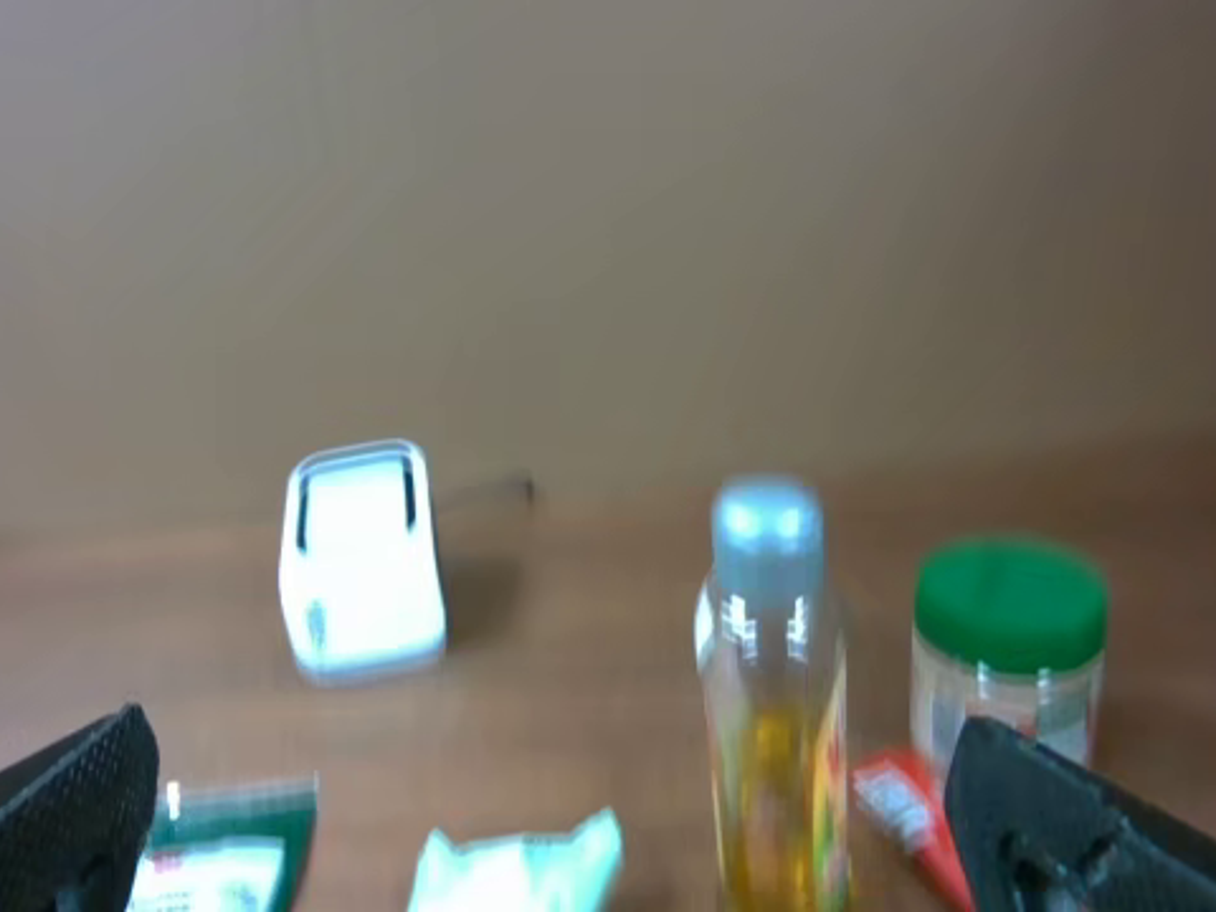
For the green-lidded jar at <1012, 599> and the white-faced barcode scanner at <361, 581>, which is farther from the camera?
The white-faced barcode scanner
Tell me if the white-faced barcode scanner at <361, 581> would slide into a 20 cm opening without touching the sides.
Yes
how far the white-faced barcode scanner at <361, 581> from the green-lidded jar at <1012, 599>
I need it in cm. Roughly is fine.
31 cm
